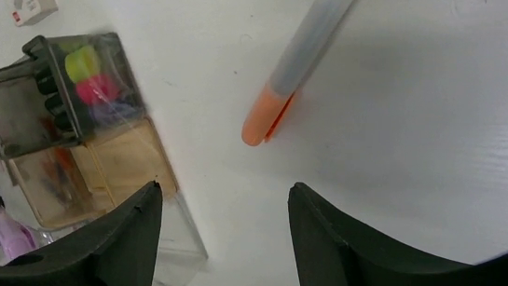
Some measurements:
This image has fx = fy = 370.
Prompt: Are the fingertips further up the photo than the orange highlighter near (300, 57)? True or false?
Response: false

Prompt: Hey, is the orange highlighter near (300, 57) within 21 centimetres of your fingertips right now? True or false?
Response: true

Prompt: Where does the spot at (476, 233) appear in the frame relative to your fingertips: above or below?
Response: below

